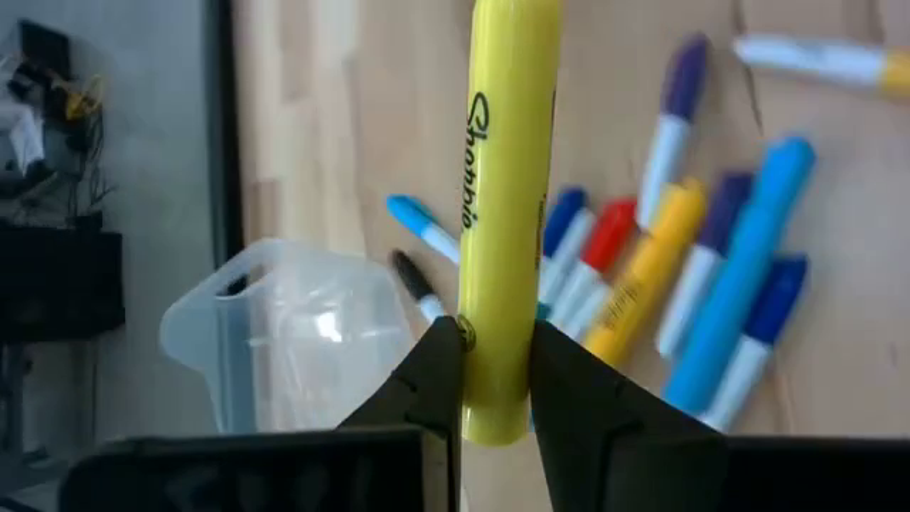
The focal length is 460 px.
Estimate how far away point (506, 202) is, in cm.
8.9
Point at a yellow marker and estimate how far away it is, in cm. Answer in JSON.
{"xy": [516, 23], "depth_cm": 8.2}
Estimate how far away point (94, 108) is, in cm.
236.0
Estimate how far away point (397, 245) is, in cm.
29.5
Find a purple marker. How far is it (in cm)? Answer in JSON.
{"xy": [690, 61], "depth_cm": 20.3}
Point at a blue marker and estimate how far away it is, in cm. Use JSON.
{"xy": [721, 315], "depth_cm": 18.9}
